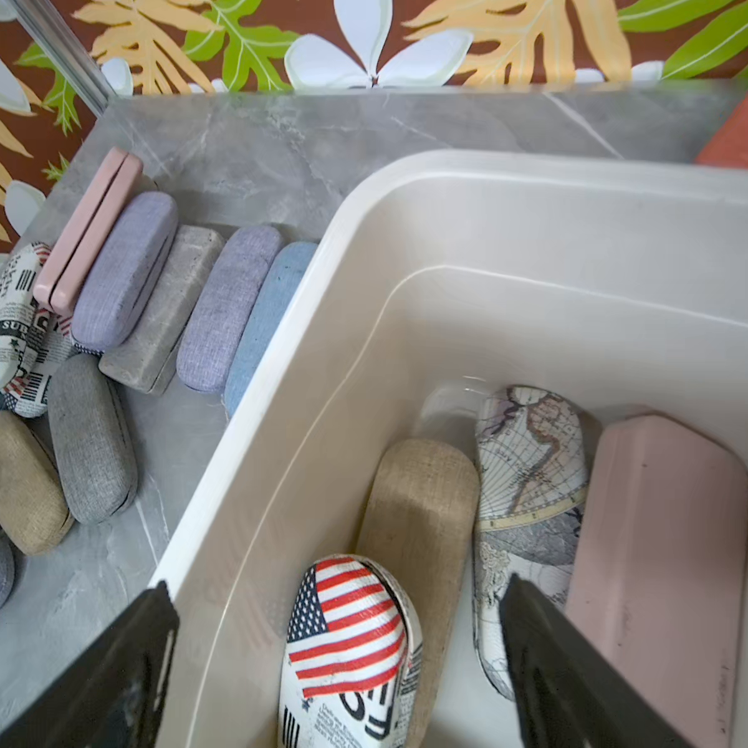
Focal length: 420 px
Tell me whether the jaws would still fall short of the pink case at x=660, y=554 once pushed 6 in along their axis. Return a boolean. False
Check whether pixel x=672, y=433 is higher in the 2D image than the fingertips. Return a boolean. True.
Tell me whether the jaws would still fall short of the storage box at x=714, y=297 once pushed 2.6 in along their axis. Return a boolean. True
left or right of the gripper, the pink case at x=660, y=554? Right.
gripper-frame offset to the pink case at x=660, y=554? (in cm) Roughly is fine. 16 cm right, then 7 cm down, then 8 cm forward.
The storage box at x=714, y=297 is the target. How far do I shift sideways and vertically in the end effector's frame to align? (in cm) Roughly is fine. 14 cm right, then 4 cm up.
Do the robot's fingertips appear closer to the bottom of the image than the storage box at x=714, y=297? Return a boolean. True.
